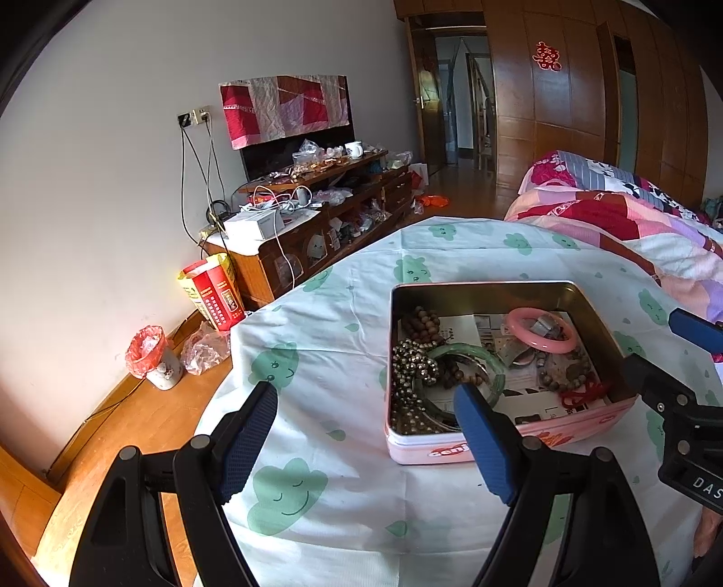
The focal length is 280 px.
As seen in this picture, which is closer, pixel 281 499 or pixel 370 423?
pixel 281 499

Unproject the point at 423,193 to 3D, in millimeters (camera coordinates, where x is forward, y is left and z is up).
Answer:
(2502, -575, 1151)

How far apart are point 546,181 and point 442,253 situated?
1.061 m

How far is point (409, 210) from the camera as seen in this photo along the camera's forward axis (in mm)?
2066

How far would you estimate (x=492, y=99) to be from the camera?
2.453m

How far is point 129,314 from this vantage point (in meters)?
0.966

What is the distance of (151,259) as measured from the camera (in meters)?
1.000

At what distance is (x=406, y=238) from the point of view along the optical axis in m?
0.405

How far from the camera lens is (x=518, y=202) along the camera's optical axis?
899 mm

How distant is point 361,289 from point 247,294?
1110 millimetres

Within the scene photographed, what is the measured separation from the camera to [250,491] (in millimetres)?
151

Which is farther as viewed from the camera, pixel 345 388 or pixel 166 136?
pixel 166 136

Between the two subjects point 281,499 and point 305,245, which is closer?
point 281,499

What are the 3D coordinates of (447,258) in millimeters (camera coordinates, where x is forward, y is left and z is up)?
(361, -113, 70)

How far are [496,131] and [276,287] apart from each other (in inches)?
109.50

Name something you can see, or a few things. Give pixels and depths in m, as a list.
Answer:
- cloud-print cloth (316, 452): 0.174 m

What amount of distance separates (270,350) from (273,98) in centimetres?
142.3

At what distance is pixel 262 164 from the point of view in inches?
47.93
